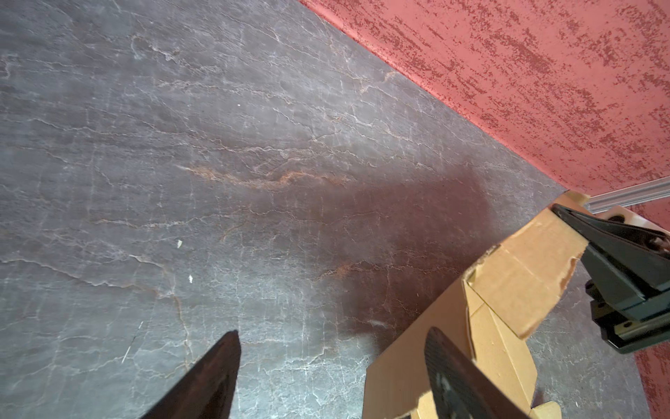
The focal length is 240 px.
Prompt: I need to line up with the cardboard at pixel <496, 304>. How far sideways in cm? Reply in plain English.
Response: Measured left/right from the fingertips, the cardboard at pixel <496, 304> sits 8.8 cm to the right.

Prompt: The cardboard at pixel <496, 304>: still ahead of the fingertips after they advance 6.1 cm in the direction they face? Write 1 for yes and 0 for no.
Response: 0

